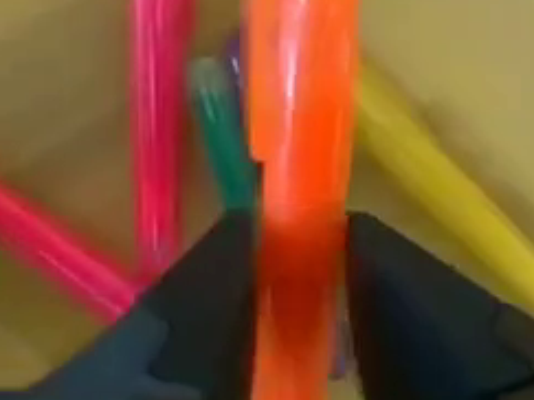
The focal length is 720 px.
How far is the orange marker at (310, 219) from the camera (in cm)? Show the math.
Physical size ≈ 1.2 cm
Endpoints: (259, 218), (345, 220)
Size in the image = √((345 − 259)² + (220 − 218)²) = 86 px
Distance = focal length × physical size / size in the image = 720 × 1.2 / 86 = 10.0 cm
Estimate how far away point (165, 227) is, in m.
0.168
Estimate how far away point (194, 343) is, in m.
0.065
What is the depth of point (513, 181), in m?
0.183
